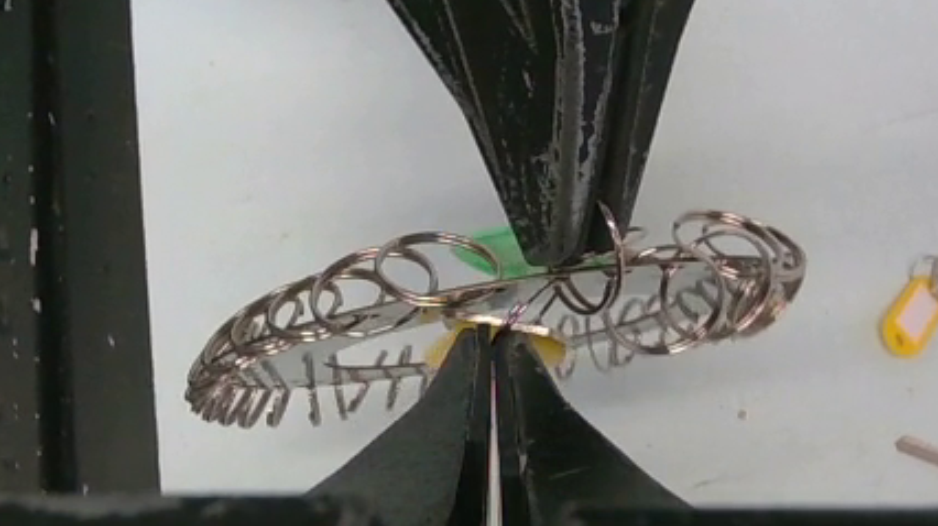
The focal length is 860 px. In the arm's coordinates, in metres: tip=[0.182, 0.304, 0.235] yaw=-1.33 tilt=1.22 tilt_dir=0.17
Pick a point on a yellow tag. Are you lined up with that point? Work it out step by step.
Yellow tag: at (910, 322)
Where the gripper would land if lowered straight down: (399, 459)
Offset right in the image ≈ 0.239 m
Offset up in the image ≈ 0.066 m
Image right, in the arm's axes = (cos(yaw), sin(yaw)) = (cos(-1.33), sin(-1.33)) = (0.238, -0.971)
Image up, in the arm's axes = (-sin(yaw), cos(yaw)) = (0.971, 0.238)
Move = offset right × image right + offset up × image up = 0.239 × (0.238, -0.971) + 0.066 × (0.971, 0.238) = (0.121, -0.216) m
Target = tip + move = (0.182, 0.304) + (0.121, -0.216) = (0.303, 0.088) m
Distance to move = √(0.121² + (-0.216)²) = 0.248 m
Lined up (within 0.02 m)? 0.248 ≥ 0.02, so no
